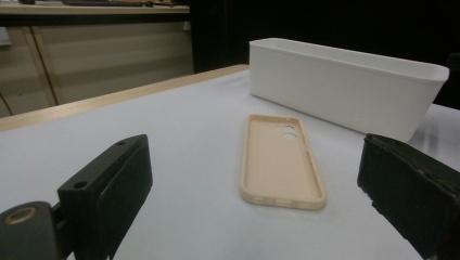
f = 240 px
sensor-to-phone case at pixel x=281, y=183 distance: 9.5 inches
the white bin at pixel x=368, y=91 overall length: 10.0 inches
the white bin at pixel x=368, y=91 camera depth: 12.0 inches
